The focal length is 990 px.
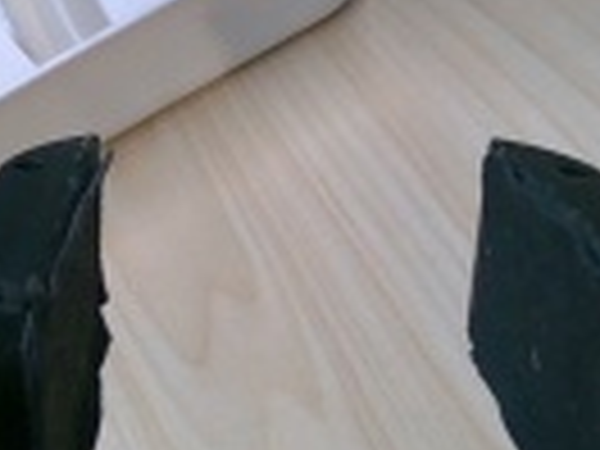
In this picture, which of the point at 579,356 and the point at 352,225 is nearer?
the point at 579,356

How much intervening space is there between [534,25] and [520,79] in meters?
0.022

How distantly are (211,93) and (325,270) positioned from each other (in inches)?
3.28

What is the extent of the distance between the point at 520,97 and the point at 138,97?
11.7cm

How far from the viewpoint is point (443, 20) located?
323 mm

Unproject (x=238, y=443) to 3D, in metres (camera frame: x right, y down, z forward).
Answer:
(-0.017, 0.056, 0.262)

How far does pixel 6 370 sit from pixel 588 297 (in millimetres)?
45

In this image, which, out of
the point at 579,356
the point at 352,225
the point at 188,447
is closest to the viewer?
the point at 579,356

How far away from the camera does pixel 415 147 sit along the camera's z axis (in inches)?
11.72

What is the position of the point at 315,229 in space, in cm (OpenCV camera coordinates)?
(0.4, 0.1, 29.2)

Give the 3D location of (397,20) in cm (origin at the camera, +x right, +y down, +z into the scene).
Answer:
(3.2, -6.8, 32.8)

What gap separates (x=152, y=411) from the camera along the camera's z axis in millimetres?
273

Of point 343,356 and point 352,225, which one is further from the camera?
point 352,225

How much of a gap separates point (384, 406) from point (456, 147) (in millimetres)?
82

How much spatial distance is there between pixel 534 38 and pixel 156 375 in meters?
0.153

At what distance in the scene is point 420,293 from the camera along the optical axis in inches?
10.70

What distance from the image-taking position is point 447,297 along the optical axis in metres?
0.269

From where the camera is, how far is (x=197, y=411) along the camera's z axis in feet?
0.884

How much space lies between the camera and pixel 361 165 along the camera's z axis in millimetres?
300

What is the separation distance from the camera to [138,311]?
291 mm

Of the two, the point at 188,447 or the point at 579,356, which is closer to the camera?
the point at 579,356

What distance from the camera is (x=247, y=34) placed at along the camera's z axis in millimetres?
315

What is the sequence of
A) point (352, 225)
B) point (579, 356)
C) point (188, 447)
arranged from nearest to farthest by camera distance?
point (579, 356) → point (188, 447) → point (352, 225)
